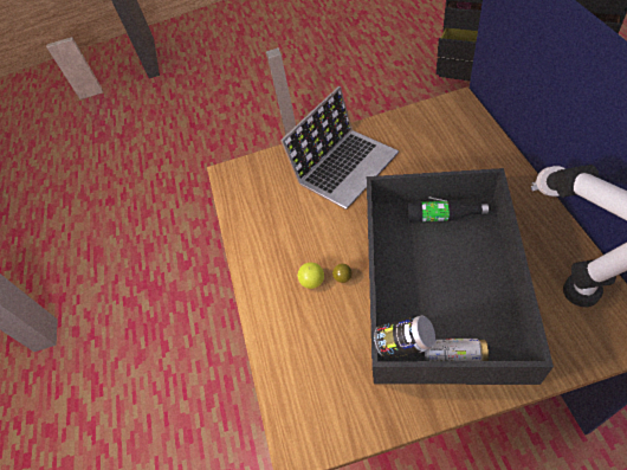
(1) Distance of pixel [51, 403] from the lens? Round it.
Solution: 2.2 m
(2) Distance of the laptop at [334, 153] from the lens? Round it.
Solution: 1.7 m
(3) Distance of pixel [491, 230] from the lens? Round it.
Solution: 1.5 m
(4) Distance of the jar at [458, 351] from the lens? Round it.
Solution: 1.2 m
